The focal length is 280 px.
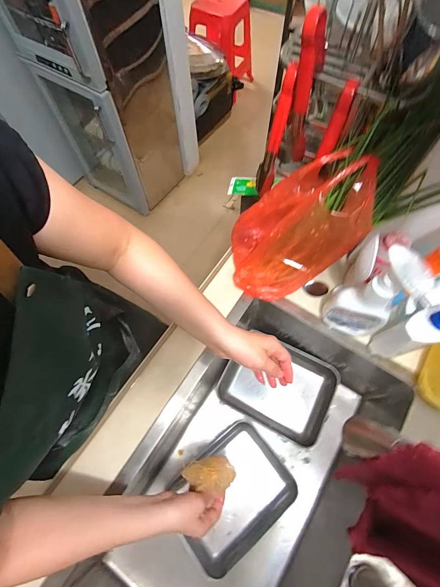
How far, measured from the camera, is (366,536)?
30.4 cm

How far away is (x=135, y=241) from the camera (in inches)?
15.46

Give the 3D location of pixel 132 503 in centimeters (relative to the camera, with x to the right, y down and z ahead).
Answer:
(-13.1, 31.5, 42.6)

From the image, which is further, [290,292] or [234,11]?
[234,11]

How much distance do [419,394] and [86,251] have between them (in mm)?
600

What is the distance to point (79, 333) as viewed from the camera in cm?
32.3

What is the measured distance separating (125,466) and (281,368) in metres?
0.33

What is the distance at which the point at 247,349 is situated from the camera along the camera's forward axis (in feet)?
1.33

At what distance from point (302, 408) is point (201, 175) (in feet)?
5.20

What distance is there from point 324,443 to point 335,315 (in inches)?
13.27

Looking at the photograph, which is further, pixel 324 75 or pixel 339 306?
pixel 339 306

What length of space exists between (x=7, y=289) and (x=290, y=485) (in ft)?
2.15

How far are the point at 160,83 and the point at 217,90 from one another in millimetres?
341

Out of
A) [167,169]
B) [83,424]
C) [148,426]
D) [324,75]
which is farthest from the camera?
[167,169]

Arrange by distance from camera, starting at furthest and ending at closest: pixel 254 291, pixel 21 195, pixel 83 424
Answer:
pixel 254 291 → pixel 83 424 → pixel 21 195

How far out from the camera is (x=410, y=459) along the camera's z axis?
0.23m

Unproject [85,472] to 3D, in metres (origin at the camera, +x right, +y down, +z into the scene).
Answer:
(-0.232, 0.308, 0.489)

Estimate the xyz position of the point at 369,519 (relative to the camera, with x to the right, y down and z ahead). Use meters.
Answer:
(0.162, 0.245, 0.308)

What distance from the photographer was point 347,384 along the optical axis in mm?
721

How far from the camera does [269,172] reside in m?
0.55

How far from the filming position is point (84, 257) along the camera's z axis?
343 mm

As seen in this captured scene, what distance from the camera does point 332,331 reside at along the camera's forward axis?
0.58 metres

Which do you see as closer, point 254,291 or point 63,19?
point 254,291
